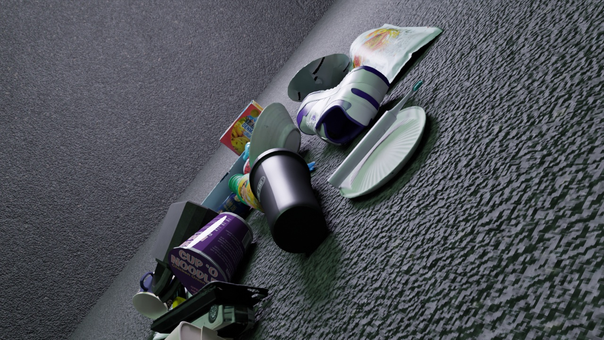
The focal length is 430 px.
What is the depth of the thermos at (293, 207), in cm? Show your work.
Edges: (270, 149), (305, 253)
Physical size parallel to the image plane ≈ 16.8 cm
Apparent size = sqrt((305 - 270)^2 + (253 - 149)^2) = 110 px
Distance from the camera = focal length * physical size / apparent size = 430 * 16.8 / 110 = 65.7 cm
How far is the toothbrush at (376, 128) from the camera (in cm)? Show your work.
Edges: (420, 80), (332, 185)
Physical size parallel to the image plane ≈ 18.9 cm
Apparent size = sqrt((420 - 332)^2 + (185 - 80)^2) = 137 px
Distance from the camera = focal length * physical size / apparent size = 430 * 18.9 / 137 = 59.3 cm
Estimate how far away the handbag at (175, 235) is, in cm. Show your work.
Edges: (200, 204), (156, 295)
Physical size parallel to the image plane ≈ 20.8 cm
Apparent size = sqrt((200 - 156)^2 + (295 - 204)^2) = 101 px
Distance from the camera = focal length * physical size / apparent size = 430 * 20.8 / 101 = 88.6 cm
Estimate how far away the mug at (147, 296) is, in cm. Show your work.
Edges: (142, 276), (159, 317)
Physical size parallel to the image plane ≈ 10.2 cm
Apparent size = sqrt((159 - 142)^2 + (317 - 276)^2) = 44 px
Distance from the camera = focal length * physical size / apparent size = 430 * 10.2 / 44 = 99.7 cm
